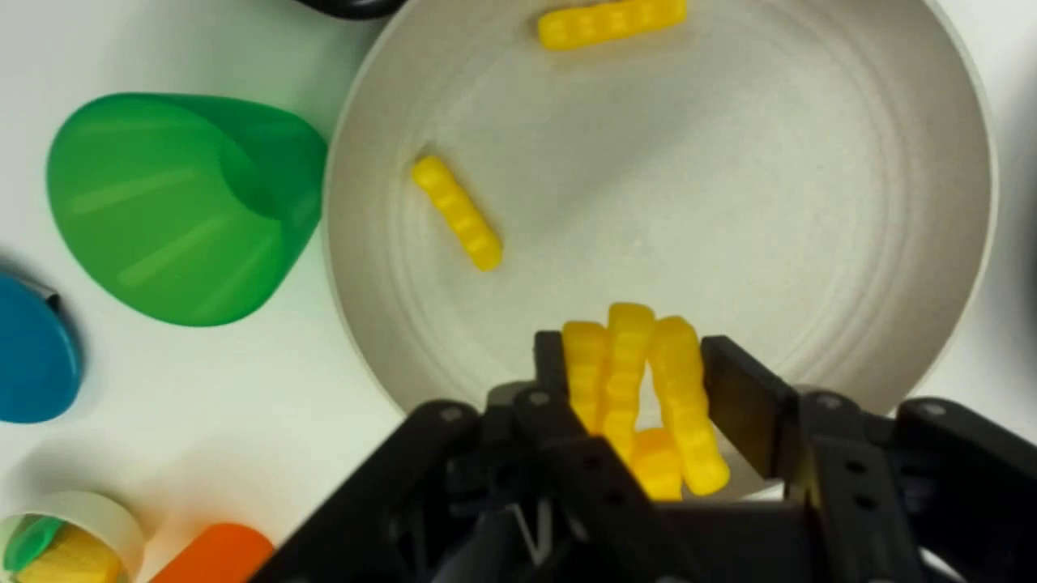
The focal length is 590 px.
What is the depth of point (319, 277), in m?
0.284
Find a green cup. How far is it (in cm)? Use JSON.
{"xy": [185, 172], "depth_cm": 24.3}
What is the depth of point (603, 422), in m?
0.154
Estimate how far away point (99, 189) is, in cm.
20.5
